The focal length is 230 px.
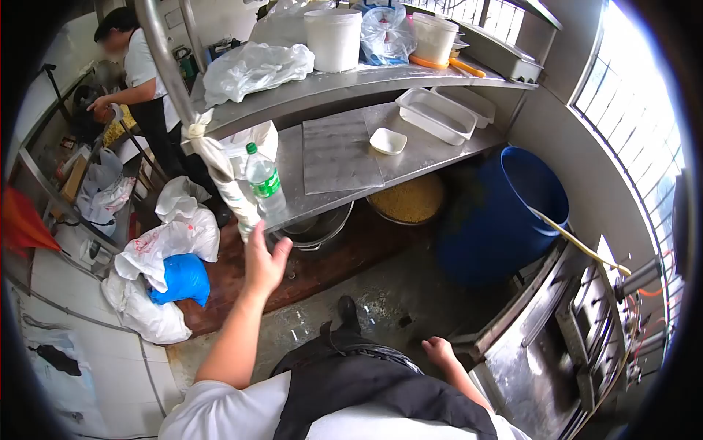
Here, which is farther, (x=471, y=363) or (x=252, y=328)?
(x=471, y=363)

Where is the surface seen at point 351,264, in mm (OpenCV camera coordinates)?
(33, 271, 1500)

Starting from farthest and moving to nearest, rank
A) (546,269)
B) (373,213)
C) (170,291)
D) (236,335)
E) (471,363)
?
(373,213)
(170,291)
(546,269)
(471,363)
(236,335)

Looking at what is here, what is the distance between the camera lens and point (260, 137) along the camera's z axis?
0.835m

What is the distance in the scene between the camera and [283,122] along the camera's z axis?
1003mm

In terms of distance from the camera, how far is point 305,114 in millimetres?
1020

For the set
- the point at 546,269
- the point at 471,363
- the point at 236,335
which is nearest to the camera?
the point at 236,335

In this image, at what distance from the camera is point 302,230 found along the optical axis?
114.5 centimetres

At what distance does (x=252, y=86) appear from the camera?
382 mm

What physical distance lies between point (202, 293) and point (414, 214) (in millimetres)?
1474

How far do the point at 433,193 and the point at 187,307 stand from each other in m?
1.853

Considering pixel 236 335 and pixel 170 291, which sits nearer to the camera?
pixel 236 335

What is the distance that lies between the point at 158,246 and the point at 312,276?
0.978 m

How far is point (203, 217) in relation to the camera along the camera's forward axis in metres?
1.367

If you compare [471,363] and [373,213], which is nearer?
[471,363]

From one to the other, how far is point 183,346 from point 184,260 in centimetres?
91.4

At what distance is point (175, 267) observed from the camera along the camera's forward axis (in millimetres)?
1010

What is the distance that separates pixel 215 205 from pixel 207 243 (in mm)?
341

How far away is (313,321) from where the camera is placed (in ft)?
4.306

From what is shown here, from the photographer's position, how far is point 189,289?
1109 mm

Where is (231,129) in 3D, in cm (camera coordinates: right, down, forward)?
(-24.3, -19.9, 40.2)

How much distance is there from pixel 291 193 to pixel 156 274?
0.788m

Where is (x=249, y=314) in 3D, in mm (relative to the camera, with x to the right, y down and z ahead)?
(-192, 178, 395)
